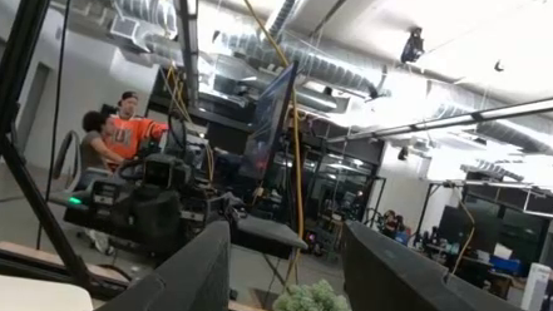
**Question:** Say the depth of the spot at <475, 242>. [feet] Leave out the unit.
**Answer:** 16.2

**Question:** Okay, the spot at <262, 179> versus the spot at <321, 58>: which one's closer to the camera?
**Answer:** spot at <262, 179>

**Question:** Taking 0.2 feet as the threshold, is the spot at <222, 300> beyond it from the camera? True or false?
**Answer:** true

